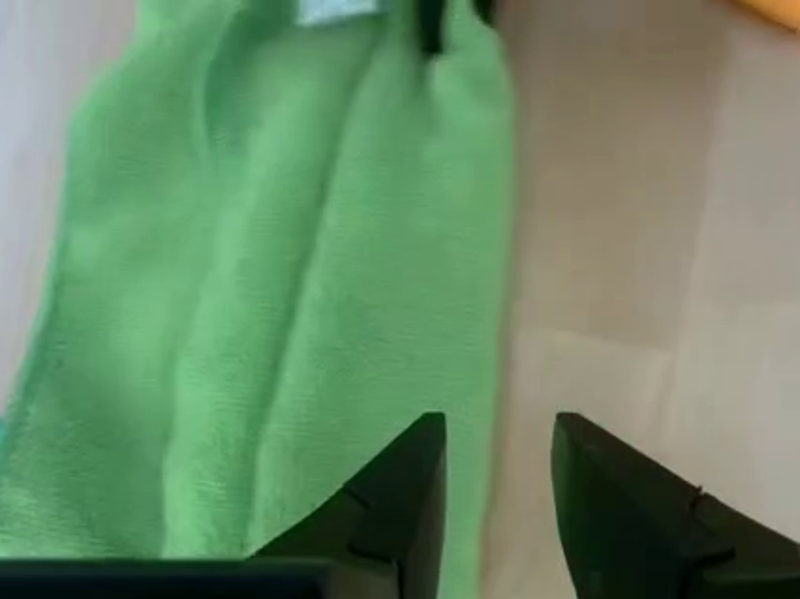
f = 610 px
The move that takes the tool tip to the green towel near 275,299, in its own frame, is 5 cm to the left, 1 cm up and 6 cm forward.
